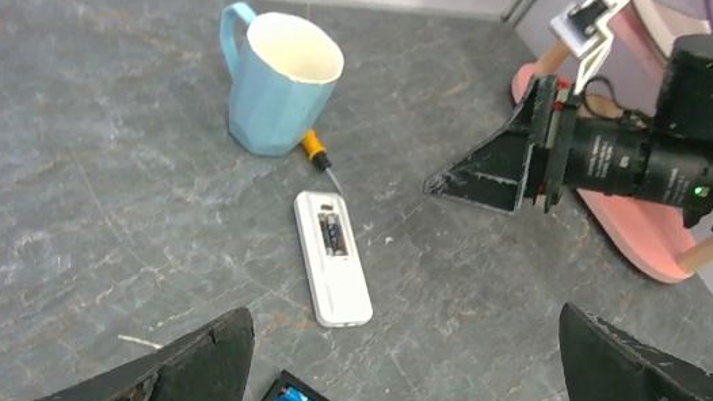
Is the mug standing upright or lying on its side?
Standing upright
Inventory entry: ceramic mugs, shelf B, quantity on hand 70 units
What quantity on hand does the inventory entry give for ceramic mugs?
70 units
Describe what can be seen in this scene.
A grey, marbled surface holds a light blue mug, a white remote-like device and a tool with a yellow and black handle. A black robot arm with a gripper reaches in from the right, near a pink shelf-like object. Dark gripper fingers show at the bottom edge, with a black and blue item partly visible between them.
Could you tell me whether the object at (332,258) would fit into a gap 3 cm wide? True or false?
False
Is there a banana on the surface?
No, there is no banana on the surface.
